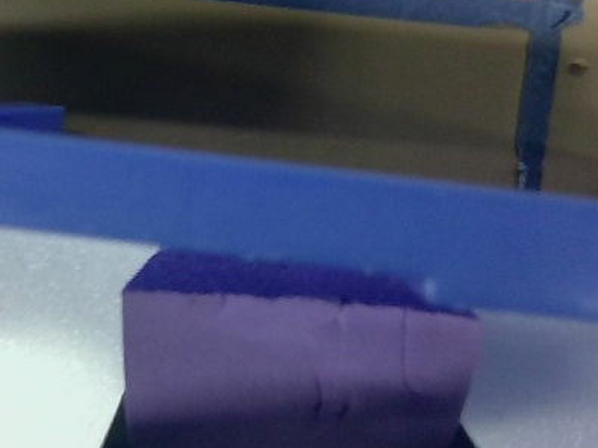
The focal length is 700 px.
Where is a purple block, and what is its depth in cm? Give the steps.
Location: (294, 407)
Edge pixels: (126, 394), (465, 394)
Span in pixels = 465 − 126 = 339 px
Physical span ≈ 5.9 cm
Distance from the camera = focal length × physical span / span in pixels = 700 × 5.9 / 339 = 12.2 cm
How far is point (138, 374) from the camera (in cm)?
12.3
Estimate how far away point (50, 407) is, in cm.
19.1
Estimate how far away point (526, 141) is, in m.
0.217
